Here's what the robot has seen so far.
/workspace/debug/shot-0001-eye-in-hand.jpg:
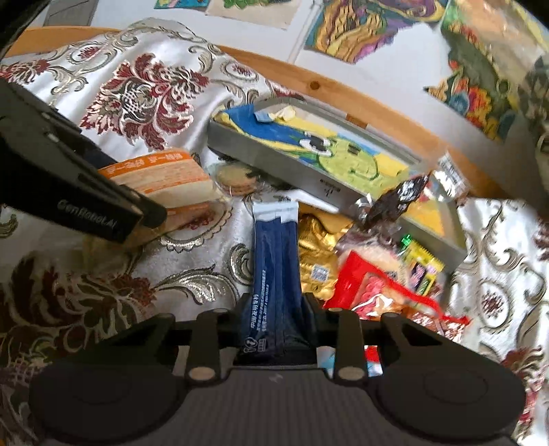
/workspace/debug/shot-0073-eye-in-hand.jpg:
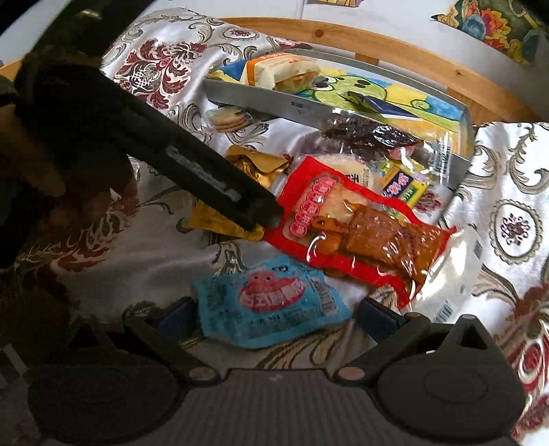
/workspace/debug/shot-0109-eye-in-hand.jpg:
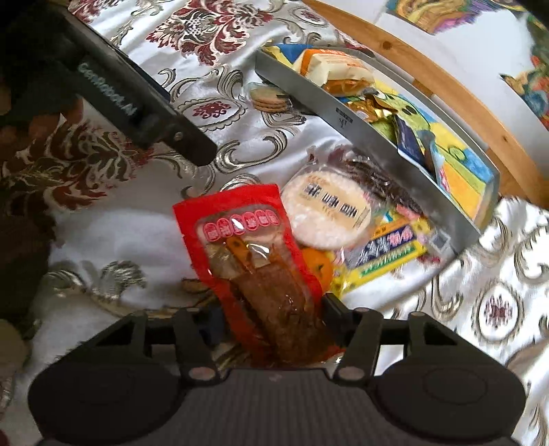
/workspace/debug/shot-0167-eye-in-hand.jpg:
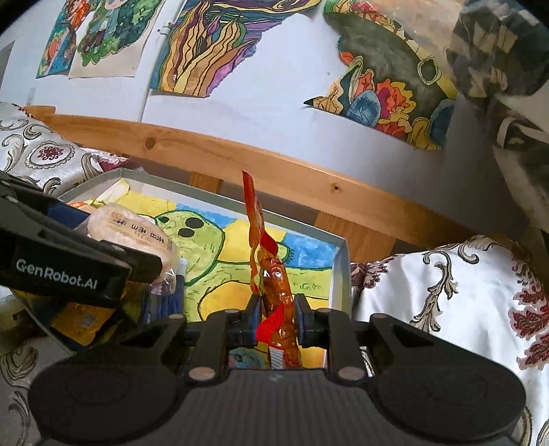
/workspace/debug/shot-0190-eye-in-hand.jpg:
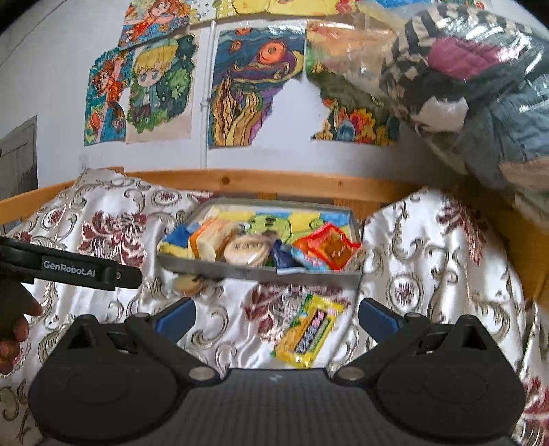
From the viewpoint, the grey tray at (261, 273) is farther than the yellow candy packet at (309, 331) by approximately 6.5 centimetres.
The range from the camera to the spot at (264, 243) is 42.2 centimetres.
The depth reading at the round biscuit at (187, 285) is 40.4 centimetres.
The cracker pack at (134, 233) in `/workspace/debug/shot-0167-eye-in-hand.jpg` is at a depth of 15.2 centimetres.
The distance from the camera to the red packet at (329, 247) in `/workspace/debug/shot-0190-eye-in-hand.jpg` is 45.8 centimetres.
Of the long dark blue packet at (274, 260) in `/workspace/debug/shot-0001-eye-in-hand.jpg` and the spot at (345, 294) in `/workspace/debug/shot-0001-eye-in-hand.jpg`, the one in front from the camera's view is the long dark blue packet at (274, 260) in `/workspace/debug/shot-0001-eye-in-hand.jpg`.
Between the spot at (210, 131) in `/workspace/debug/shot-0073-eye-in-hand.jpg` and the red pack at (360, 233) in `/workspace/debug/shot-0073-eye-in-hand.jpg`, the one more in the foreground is the red pack at (360, 233) in `/workspace/debug/shot-0073-eye-in-hand.jpg`.
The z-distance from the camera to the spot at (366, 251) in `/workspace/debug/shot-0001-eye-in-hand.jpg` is 22.4 centimetres.
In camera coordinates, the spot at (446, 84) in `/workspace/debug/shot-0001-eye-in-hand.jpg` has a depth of 39.3 centimetres.
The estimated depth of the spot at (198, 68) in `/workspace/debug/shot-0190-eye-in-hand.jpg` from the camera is 59.6 centimetres.
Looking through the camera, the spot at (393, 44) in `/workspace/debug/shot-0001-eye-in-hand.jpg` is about 39.5 centimetres away.
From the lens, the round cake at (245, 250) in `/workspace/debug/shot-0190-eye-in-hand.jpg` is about 41.7 centimetres away.
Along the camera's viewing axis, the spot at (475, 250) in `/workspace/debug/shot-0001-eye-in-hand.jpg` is 26.2 centimetres out.
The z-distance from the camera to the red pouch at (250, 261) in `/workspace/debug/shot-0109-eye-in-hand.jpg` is 12.8 centimetres.
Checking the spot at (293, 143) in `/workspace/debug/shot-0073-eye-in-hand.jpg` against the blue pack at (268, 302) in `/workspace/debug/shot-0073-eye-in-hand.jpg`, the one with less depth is the blue pack at (268, 302) in `/workspace/debug/shot-0073-eye-in-hand.jpg`.
